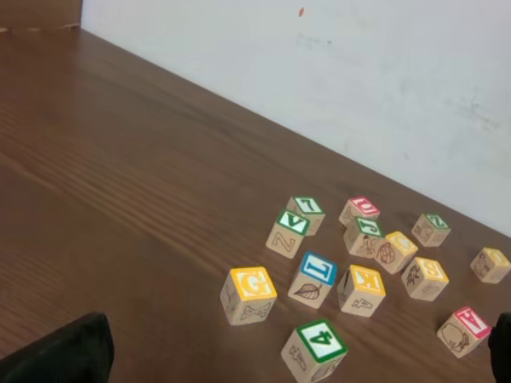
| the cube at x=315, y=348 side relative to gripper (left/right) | Right. |
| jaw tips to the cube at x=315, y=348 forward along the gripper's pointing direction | 12.3 centimetres. |
